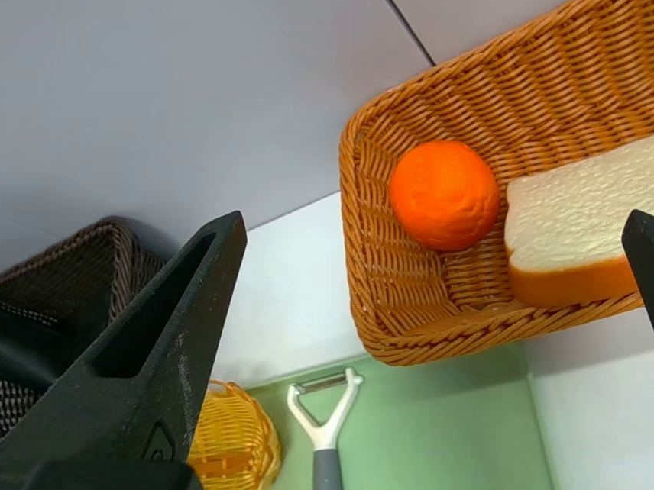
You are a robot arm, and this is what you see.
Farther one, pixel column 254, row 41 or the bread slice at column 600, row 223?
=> pixel column 254, row 41
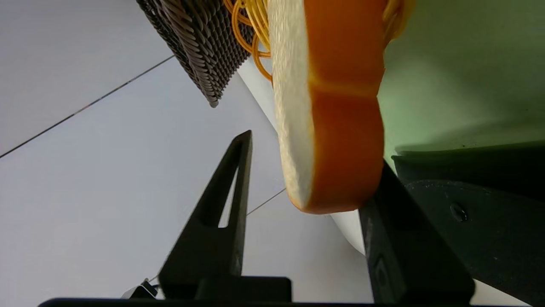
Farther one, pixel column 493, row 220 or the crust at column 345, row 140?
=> pixel column 493, row 220
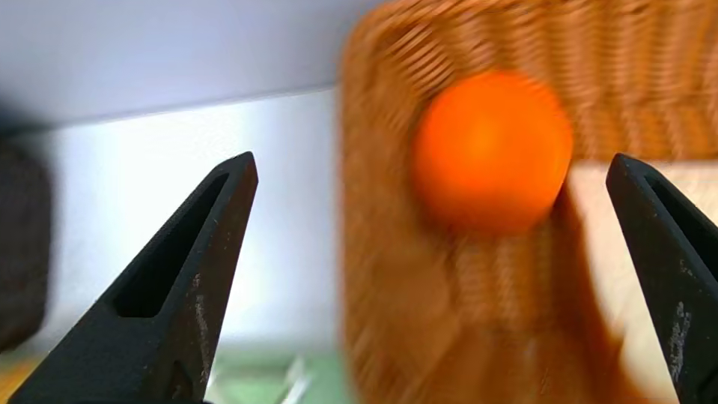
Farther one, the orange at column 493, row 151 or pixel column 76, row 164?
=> pixel column 76, row 164
